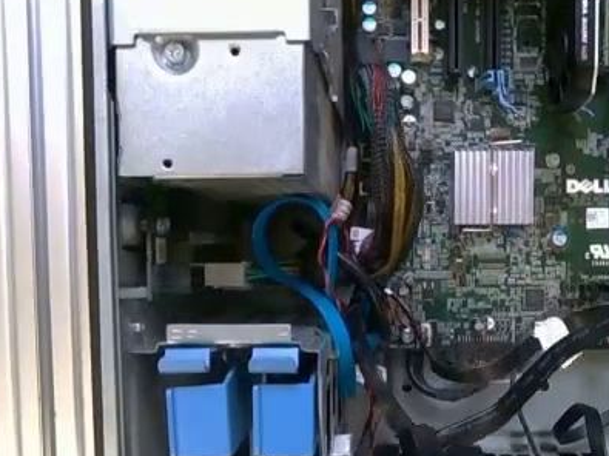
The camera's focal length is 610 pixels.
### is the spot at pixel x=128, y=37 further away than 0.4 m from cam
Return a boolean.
False

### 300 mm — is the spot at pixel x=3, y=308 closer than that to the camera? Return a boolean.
False

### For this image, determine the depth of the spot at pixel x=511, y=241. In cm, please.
33.1 cm.

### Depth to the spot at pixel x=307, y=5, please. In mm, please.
204 mm.

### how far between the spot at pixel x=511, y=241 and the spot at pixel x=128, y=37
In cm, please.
22.1 cm.

